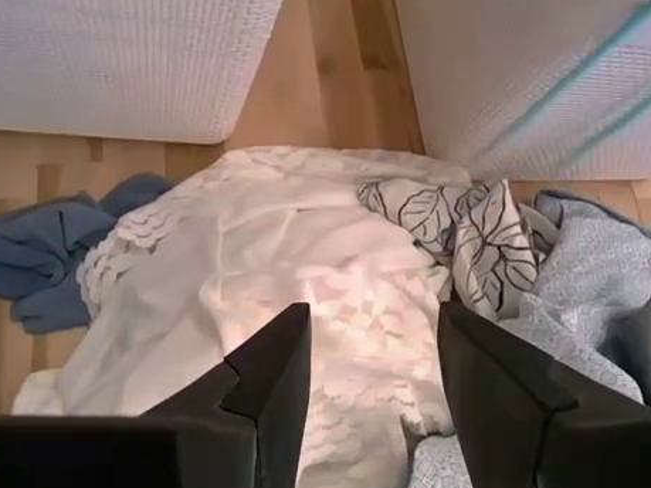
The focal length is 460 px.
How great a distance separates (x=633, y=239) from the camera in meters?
0.33

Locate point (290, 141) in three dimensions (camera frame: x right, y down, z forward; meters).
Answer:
(-0.030, -0.086, 0.385)

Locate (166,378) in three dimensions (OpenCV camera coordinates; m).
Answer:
(-0.075, 0.064, 0.218)

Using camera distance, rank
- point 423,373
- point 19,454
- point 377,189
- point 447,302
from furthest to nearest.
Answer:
point 377,189 → point 423,373 → point 447,302 → point 19,454

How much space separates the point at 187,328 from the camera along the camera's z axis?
23.3 centimetres

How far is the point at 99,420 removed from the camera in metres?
0.04

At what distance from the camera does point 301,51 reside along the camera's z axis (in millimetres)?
416

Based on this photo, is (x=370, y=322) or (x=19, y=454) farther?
(x=370, y=322)

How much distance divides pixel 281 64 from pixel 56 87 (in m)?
0.19

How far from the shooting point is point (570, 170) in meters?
0.39

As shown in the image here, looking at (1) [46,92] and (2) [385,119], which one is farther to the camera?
(2) [385,119]

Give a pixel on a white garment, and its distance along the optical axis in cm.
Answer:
[281, 273], 24.4 cm

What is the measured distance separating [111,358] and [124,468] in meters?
0.27

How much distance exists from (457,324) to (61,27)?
23.9 cm

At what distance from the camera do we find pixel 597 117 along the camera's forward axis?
0.972 ft

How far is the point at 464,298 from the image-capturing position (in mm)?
323

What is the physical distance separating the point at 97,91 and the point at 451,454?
0.28 metres

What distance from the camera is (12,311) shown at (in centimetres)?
29.4
